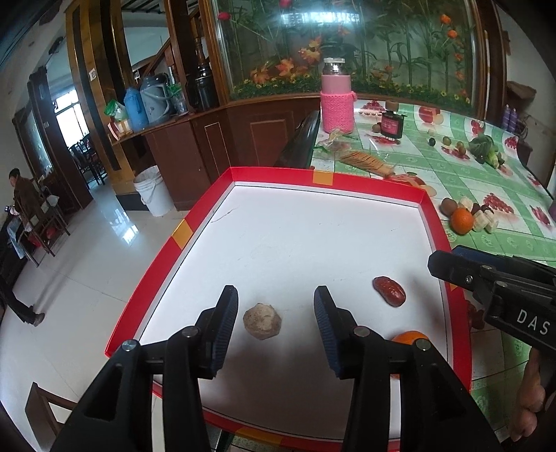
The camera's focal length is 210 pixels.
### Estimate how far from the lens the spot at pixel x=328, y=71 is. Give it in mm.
Approximately 353 mm.

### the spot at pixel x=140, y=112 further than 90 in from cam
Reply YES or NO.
NO.

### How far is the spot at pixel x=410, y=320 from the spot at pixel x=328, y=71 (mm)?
Approximately 472 mm.

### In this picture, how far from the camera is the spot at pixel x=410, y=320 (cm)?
Approximately 13.7 cm.

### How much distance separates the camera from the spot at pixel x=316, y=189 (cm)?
Approximately 26.3 cm.

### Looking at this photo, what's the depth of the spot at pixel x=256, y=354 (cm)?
Approximately 13.4 cm.

